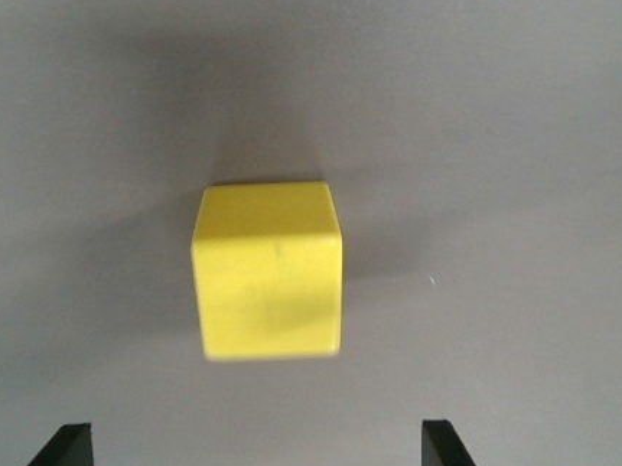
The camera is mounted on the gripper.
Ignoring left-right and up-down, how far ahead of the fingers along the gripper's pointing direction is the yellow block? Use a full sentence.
In the gripper's forward direction, the gap from the tips to the yellow block measures 0.032 metres.
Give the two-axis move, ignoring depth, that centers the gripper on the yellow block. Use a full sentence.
You point straight at the yellow block after moving 0.002 metres to the right and 0.052 metres up.
